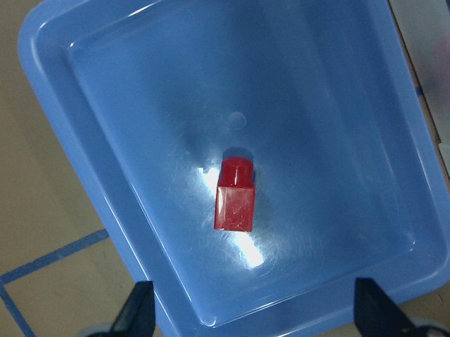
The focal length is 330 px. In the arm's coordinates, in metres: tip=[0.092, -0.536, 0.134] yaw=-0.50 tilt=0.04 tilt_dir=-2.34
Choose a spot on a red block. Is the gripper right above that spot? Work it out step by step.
Red block: pixel (235, 198)
Going straight down, the gripper lands at: (244, 223)
Gap right in the image ≈ -0.007 m
Gap up in the image ≈ 0.020 m
Image right, in the arm's axes = (cos(yaw), sin(yaw)) = (cos(-0.50), sin(-0.50)) = (0.878, -0.479)
Image up, in the arm's axes = (-sin(yaw), cos(yaw)) = (0.479, 0.878)
Move = gap right × image right + gap up × image up = -0.007 × (0.878, -0.479) + 0.020 × (0.479, 0.878) = (0.003, 0.021) m
Goal = tip + move = (0.092, -0.536) + (0.003, 0.021) = (0.095, -0.515) m
Length of the move = √(0.003² + 0.021²) = 0.021 m
Lined up (within 0.02 m)? 0.021 ≥ 0.02, so no
